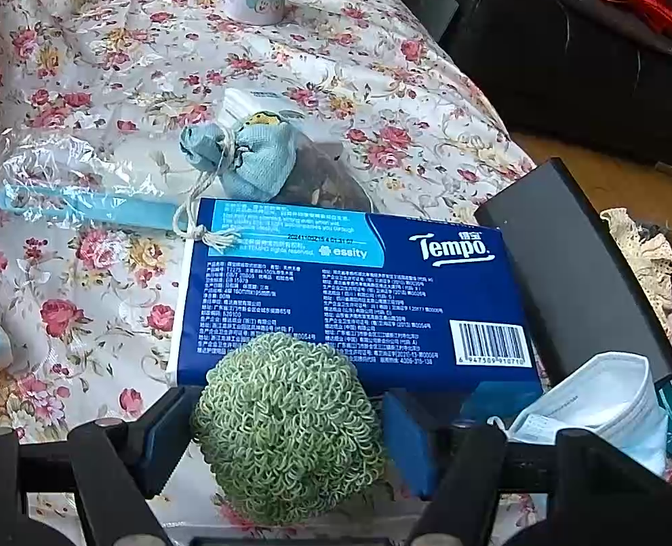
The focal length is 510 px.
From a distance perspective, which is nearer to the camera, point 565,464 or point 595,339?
point 565,464

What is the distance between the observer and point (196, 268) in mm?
196

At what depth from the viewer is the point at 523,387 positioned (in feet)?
0.653

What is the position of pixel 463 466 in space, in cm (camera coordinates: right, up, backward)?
(2.2, -3.3, -8.1)

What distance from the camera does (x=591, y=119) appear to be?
1.111 metres

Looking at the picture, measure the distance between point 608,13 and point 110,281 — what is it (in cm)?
112.5

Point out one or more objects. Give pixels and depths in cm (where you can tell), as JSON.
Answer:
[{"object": "floral tabletop", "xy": [124, 43], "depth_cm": 39.0}, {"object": "pale blue drawstring pouch", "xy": [256, 158], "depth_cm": 22.0}, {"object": "green knitted scrubber ball", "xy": [290, 427], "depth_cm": 12.4}, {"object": "blue Tempo tissue pack", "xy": [354, 300], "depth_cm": 20.1}, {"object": "clear plastic bag", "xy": [63, 178]}]

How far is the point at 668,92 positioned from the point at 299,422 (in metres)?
1.349

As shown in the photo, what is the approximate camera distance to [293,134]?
0.229 m

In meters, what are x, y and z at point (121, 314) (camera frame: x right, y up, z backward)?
(-0.106, -0.021, -0.236)

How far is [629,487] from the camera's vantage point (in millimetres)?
73

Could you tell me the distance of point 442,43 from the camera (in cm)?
97.5

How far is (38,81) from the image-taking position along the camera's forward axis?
328 millimetres

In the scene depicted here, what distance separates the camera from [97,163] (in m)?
0.256

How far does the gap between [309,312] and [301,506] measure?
0.084 m

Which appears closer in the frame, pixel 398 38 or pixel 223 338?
pixel 223 338

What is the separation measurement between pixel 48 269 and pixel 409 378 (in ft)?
0.635

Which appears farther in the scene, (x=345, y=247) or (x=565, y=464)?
(x=345, y=247)
